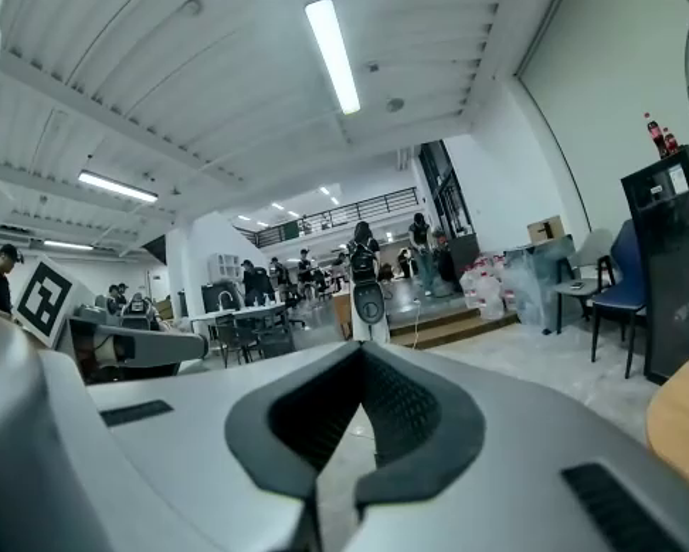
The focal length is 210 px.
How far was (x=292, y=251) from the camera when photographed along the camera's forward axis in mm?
4943

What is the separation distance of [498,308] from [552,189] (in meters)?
1.38

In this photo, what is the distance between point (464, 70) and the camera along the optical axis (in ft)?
5.01

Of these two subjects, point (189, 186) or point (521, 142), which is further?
point (189, 186)

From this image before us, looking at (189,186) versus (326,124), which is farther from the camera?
(189,186)

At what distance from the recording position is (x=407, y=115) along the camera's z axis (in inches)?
92.31

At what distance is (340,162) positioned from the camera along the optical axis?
2.92 meters

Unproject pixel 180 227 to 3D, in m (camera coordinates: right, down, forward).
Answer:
(-3.274, -0.839, 3.682)

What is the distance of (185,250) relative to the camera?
12.295 feet

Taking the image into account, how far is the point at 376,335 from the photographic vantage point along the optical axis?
241.0cm

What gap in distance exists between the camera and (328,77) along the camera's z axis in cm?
157.0

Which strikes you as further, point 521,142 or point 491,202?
point 491,202

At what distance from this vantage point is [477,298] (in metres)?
2.25

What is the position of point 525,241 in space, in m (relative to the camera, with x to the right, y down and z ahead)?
(2.243, -0.352, 2.109)

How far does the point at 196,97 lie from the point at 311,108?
1232mm

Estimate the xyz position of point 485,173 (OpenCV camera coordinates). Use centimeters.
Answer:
(208.5, -146.3, 252.3)

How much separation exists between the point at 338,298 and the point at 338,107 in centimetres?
233.4

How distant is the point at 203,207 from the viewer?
348.7cm

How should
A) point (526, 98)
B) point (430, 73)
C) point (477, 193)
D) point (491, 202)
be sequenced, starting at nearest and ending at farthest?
point (526, 98)
point (430, 73)
point (491, 202)
point (477, 193)

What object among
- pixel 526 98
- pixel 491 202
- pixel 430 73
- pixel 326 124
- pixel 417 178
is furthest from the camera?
pixel 417 178

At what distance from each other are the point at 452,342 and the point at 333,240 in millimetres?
3461

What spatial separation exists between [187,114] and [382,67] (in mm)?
2076

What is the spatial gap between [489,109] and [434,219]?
365.0cm
